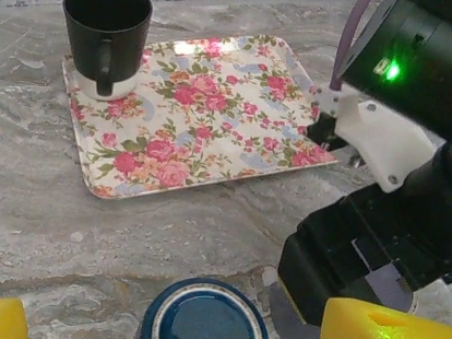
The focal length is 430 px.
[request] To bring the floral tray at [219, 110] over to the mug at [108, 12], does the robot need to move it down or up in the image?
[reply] Up.
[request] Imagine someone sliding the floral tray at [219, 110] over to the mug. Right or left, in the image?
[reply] Left.
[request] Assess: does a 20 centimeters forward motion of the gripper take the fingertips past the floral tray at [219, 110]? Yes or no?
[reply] No.
